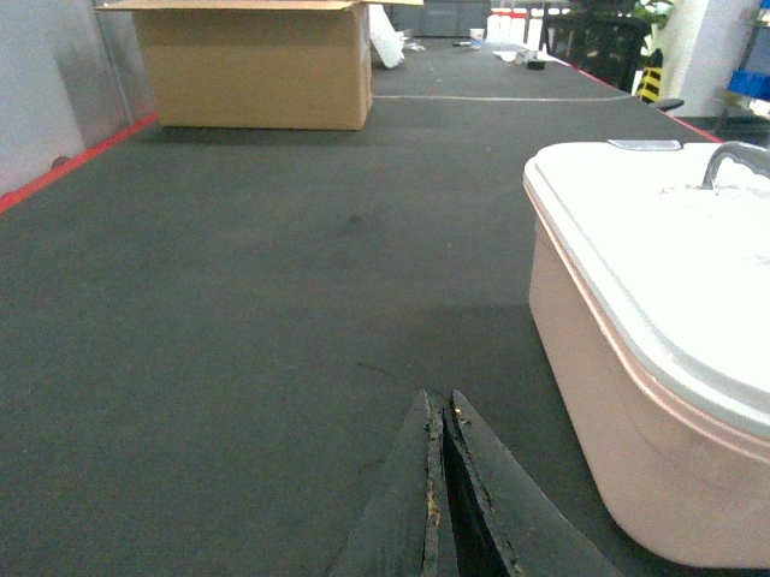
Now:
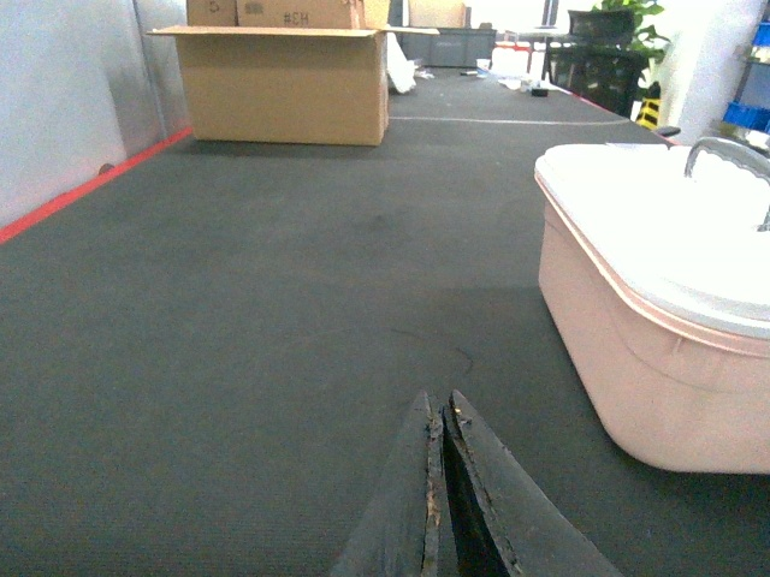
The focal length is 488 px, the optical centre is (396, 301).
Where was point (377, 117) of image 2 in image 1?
[357, 98]
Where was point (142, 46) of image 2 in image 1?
[98, 22]
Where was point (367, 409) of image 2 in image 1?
[322, 474]
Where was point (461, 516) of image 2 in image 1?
on the gripper
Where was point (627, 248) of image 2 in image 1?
[636, 304]
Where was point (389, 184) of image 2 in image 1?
[368, 176]
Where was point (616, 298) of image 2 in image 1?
[620, 361]
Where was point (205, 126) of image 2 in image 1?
[171, 112]
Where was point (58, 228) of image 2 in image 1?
out of view
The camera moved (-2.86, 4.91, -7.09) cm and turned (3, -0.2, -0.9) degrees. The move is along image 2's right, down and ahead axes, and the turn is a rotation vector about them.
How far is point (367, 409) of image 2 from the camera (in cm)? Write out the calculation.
Same point in image 1: (322, 474)
Lens distortion: small
Without the rotation = (322, 474) rotated by (-3, 0.2, 0.9) degrees = (319, 502)
Shift in y = 502 - 409 = 93 px
Pixels from centre = 502 - 301 = 201 px
Depth = (focal length × move down - pixels from centre × move ahead) / shift = (488 × 4.91 - 201 × (-7.09)) / 93 = (2396.08 - (-1425.09)) / 93 = 3821.17 / 93 = 41.1 cm
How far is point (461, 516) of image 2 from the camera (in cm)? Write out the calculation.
Same point in image 1: it moves with the camera, so can't triangulate
Depth by eye ≈ 7.7 cm
